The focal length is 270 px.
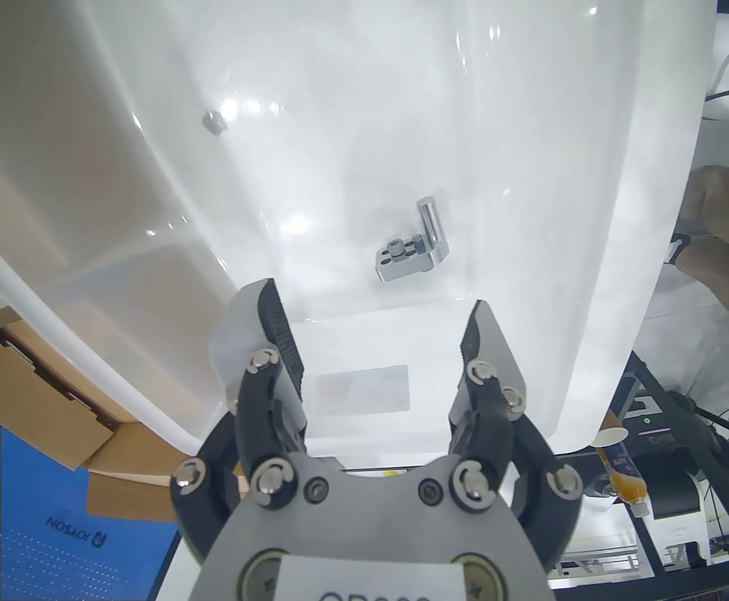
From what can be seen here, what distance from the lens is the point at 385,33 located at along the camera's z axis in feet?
0.363

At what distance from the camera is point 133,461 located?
31.2 centimetres

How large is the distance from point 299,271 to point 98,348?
11.4cm

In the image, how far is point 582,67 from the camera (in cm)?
11.1

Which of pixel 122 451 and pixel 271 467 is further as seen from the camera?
pixel 122 451

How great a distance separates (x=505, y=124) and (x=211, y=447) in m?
0.180

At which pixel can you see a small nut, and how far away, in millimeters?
(212, 122), 135 millimeters

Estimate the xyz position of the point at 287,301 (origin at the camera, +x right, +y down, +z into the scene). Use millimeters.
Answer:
(-55, -1, 206)

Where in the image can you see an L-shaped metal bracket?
(410,252)

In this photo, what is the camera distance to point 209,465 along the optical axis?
7.3cm

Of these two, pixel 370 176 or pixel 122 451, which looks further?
pixel 122 451

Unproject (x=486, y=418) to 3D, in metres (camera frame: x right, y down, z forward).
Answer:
(0.036, 0.033, 0.076)

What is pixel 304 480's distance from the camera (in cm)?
6.2

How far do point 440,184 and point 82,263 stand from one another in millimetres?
175

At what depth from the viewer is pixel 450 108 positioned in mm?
127

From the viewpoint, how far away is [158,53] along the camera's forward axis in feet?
0.382

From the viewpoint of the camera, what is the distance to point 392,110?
0.129 m

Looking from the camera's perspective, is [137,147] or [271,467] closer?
[271,467]

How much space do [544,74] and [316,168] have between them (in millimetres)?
116
